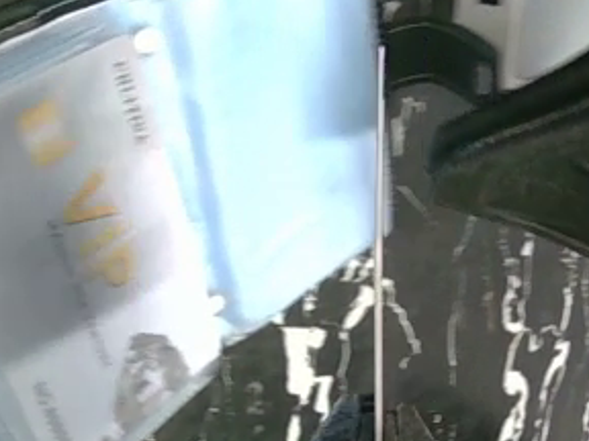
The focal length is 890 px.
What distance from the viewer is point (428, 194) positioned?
12.16 inches

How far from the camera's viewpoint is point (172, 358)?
0.711 ft

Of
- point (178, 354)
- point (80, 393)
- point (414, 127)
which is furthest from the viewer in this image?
point (414, 127)

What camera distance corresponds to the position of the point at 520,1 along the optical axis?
276 millimetres

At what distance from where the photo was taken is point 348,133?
250mm

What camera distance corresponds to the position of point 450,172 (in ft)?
0.737

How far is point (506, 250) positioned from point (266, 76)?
0.176 meters

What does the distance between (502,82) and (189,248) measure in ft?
0.413

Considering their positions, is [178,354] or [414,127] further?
[414,127]

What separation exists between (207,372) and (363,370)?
0.095 meters

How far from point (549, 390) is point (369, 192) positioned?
0.230 meters

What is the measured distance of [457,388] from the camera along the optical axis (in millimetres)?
365

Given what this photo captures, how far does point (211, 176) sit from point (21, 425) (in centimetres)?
7.2

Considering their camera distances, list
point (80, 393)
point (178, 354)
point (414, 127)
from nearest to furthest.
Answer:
point (80, 393) < point (178, 354) < point (414, 127)

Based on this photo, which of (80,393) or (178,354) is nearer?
(80,393)

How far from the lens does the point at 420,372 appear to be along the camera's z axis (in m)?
0.339

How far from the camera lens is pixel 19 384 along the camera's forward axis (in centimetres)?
18.5

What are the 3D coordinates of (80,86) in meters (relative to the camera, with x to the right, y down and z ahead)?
(-0.041, -0.026, 0.182)

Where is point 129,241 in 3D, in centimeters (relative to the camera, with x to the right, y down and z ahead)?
(-3.5, 0.5, 19.9)

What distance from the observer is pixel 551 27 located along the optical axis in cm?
29.5

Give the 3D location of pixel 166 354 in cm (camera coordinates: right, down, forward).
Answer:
(-3.0, 3.3, 21.5)

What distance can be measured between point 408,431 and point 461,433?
10.64 inches
